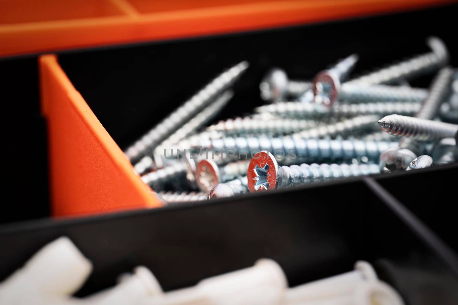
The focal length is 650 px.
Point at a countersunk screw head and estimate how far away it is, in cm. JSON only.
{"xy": [396, 159], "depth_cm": 12.5}
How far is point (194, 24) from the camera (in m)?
0.166
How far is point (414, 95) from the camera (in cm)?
17.0
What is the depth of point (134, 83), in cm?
16.2
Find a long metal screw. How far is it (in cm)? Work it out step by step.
Location: (297, 147)
Endpoints: (193, 146), (396, 146)
Size in pixels = 396 - 193 = 203 px
Real size: about 4.2 cm
Depth = focal length * real size / size in pixels = 650 * 4.2 / 203 = 13.4 cm
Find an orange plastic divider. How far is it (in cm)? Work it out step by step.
Location: (84, 153)
Endpoints: (39, 59), (113, 210)
Size in pixels = sqrt((113 - 39)^2 + (210 - 59)^2) = 168 px
Real size: about 3.2 cm
Depth = focal length * real size / size in pixels = 650 * 3.2 / 168 = 12.4 cm
